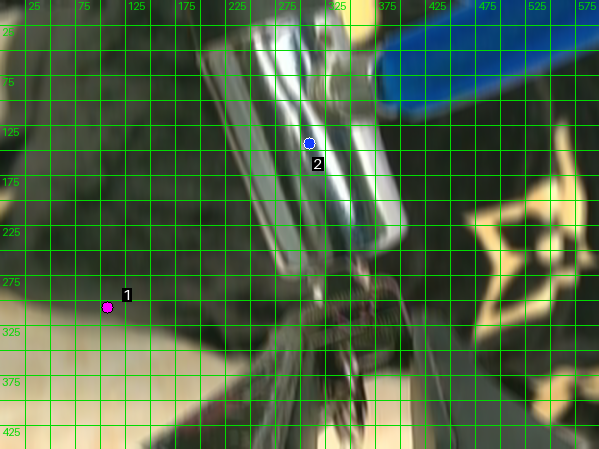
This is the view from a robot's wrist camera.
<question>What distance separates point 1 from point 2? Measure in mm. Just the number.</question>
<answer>365</answer>
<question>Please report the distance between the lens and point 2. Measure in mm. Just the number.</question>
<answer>120</answer>
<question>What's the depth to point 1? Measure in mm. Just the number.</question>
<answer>461</answer>
